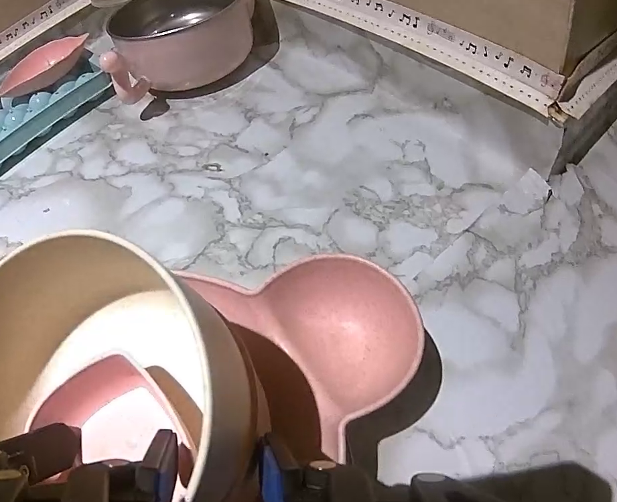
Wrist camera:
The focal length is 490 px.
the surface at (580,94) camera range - 29.4 cm
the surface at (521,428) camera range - 23.2 cm
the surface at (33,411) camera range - 15.5 cm
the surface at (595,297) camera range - 27.2 cm
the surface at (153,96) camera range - 44.0 cm
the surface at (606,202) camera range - 31.4 cm
